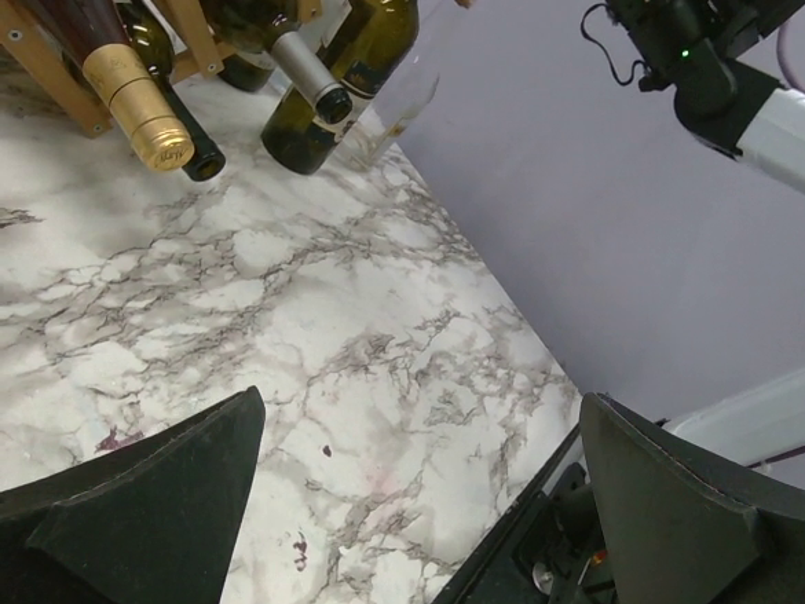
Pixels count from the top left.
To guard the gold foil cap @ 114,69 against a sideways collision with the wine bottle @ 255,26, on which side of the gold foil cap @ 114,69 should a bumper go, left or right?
right
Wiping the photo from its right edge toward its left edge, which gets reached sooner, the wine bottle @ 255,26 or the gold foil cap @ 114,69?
the wine bottle
